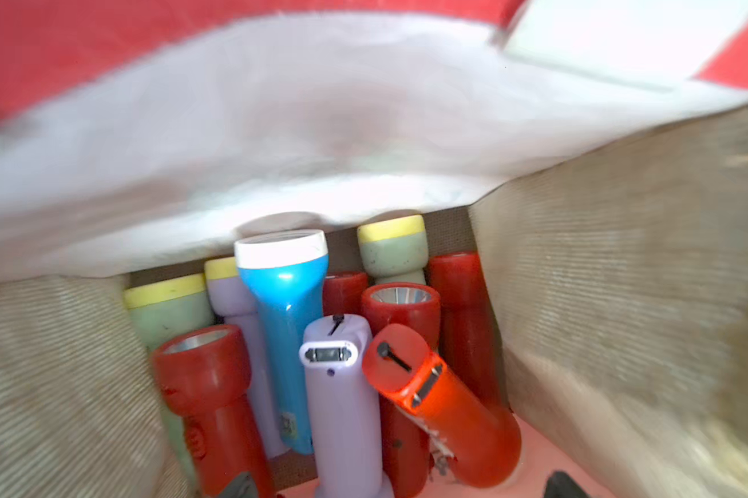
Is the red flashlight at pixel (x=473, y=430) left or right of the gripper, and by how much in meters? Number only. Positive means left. -0.038
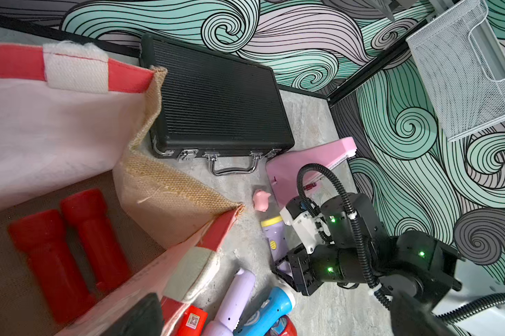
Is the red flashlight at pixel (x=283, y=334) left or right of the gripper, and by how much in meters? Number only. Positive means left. -0.014
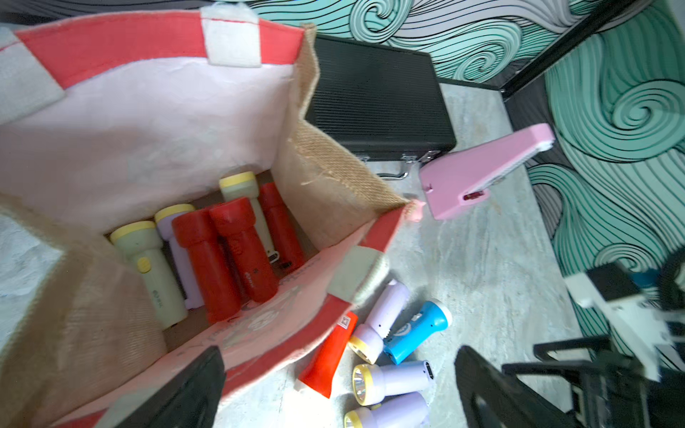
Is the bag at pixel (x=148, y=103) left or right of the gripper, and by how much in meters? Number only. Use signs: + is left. 0.153
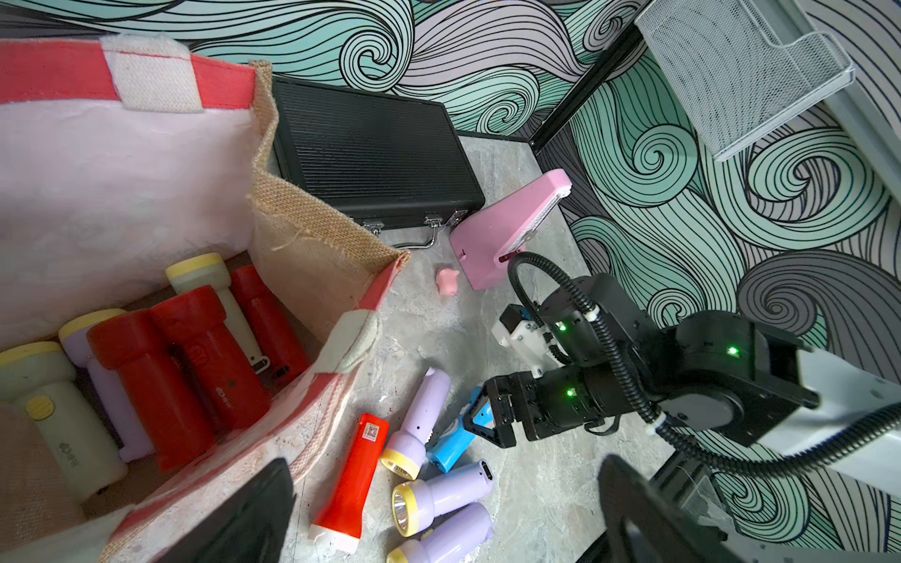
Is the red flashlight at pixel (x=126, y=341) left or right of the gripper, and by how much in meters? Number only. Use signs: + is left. 0.246
